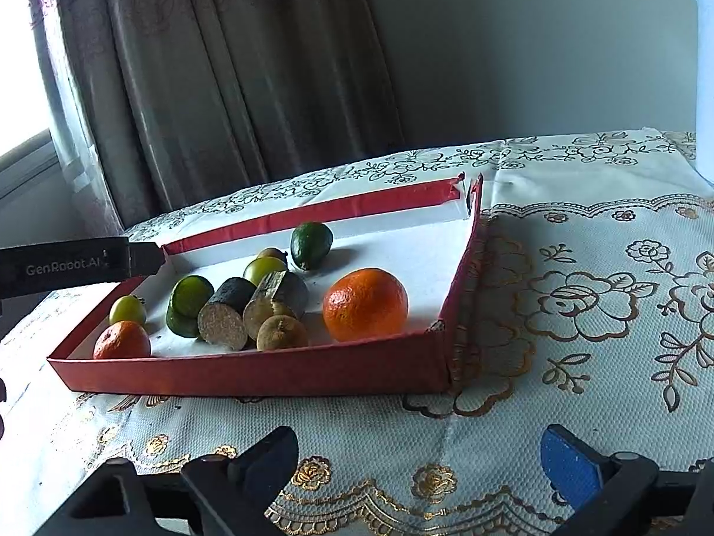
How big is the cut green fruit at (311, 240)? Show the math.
Actual size ≈ 3.6 cm
Endpoints: (295, 263), (323, 224)
Size in the image = sqrt((323 - 295)^2 + (263 - 224)^2) = 48 px
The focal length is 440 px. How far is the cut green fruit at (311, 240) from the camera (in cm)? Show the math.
Depth = focal length * actual size / size in the image = 440 * 3.6 / 48 = 33.0 cm
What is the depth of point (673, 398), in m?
0.160
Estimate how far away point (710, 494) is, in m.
0.068
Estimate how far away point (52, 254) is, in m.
0.138
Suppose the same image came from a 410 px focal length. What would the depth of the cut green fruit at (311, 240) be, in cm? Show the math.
Depth = focal length * actual size / size in the image = 410 * 3.6 / 48 = 30.8 cm
